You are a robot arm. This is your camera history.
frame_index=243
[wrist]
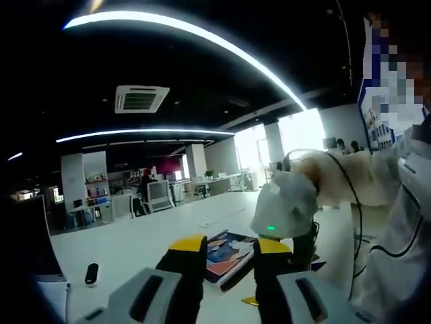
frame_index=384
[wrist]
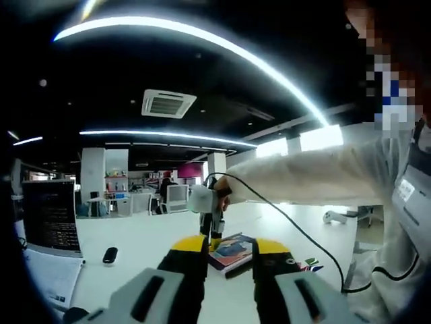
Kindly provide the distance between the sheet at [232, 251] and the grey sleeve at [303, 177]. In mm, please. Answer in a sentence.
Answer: distance from the sheet at [232, 251] to the grey sleeve at [303, 177] is roughly 297 millimeters
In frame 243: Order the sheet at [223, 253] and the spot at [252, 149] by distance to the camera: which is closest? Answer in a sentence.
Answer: Looking at the sheet at [223, 253] and the spot at [252, 149], what sits nearer the lens is the sheet at [223, 253].
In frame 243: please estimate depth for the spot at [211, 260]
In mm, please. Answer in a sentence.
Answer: In camera coordinates, the spot at [211, 260] has a depth of 309 millimeters.
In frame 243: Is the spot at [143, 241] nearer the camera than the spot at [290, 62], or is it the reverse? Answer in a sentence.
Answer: Between the spot at [290, 62] and the spot at [143, 241], the nearer to the camera turns out to be the spot at [143, 241].
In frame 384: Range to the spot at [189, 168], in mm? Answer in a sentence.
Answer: The camera is separated from the spot at [189, 168] by 3451 millimeters.
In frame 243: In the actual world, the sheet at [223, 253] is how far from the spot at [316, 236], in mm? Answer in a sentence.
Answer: Going straight from the sheet at [223, 253] to the spot at [316, 236] covers 255 millimeters.
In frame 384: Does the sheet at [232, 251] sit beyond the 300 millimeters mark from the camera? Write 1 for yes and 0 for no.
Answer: 1
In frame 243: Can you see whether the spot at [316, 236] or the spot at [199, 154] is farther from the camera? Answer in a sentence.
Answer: Of the spot at [316, 236] and the spot at [199, 154], the more remote from the camera is the spot at [199, 154].
